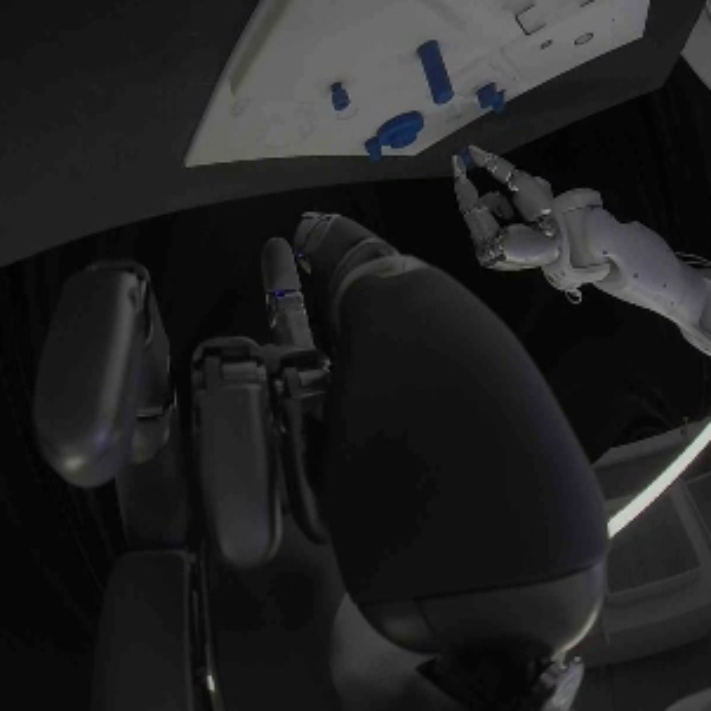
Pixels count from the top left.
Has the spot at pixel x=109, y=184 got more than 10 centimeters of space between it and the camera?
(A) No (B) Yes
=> (B)
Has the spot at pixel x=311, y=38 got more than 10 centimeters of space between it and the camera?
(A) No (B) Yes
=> (B)
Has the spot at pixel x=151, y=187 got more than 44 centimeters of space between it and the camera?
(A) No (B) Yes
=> (A)
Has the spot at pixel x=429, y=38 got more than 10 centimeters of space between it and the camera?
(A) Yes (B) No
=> (A)
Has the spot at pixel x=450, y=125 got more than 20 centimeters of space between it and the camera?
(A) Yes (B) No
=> (A)
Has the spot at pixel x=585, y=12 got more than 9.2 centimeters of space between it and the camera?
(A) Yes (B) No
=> (A)
